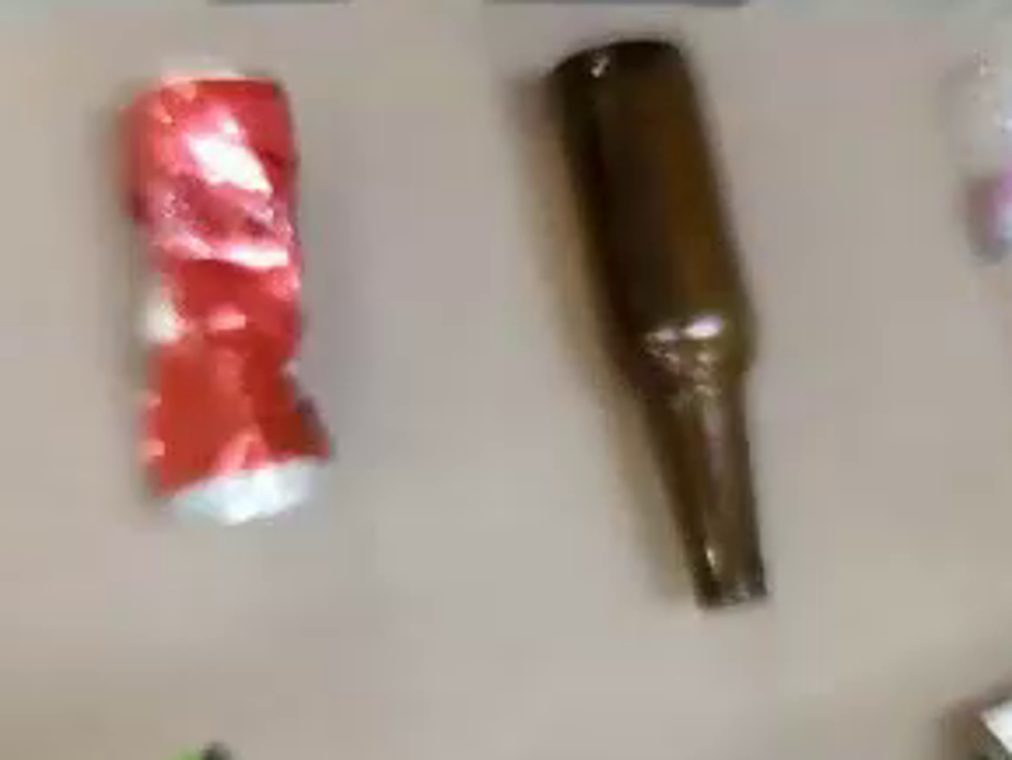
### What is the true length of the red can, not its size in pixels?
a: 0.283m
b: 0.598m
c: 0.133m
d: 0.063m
c

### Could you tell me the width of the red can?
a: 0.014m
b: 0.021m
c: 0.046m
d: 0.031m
c

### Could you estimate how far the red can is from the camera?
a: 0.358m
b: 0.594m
a

